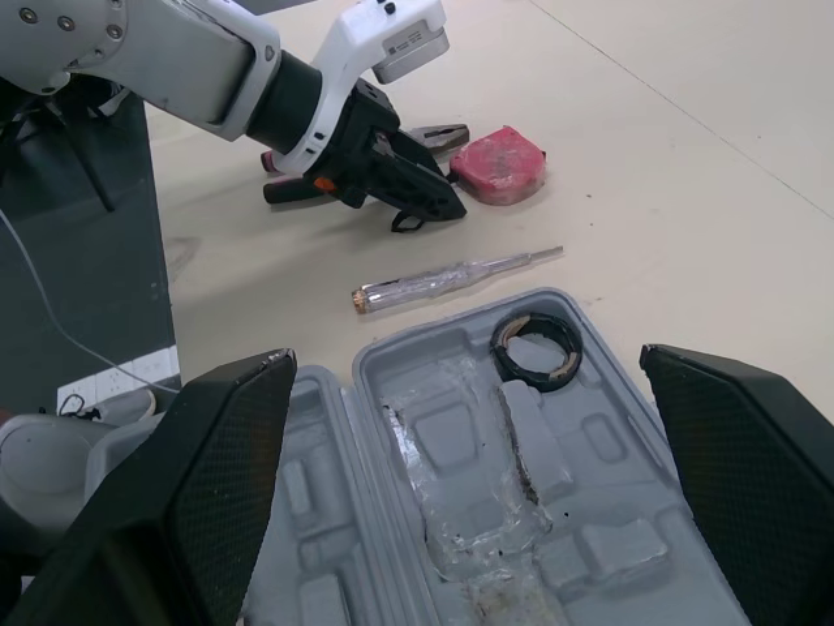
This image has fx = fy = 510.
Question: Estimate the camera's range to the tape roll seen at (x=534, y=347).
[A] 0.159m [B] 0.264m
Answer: [B]

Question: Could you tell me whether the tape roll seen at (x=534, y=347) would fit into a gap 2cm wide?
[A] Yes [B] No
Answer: [B]

